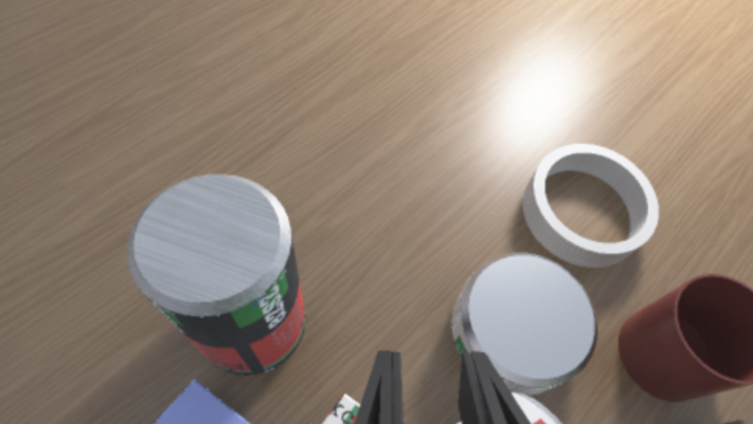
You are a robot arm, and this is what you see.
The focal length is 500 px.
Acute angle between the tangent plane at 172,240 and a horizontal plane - 0°
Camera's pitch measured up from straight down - 30°
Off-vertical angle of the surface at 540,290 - 90°
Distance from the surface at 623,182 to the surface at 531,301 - 144 millimeters
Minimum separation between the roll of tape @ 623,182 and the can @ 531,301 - 25 millimeters
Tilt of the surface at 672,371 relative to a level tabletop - 90°
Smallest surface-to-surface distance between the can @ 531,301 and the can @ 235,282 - 93 millimeters
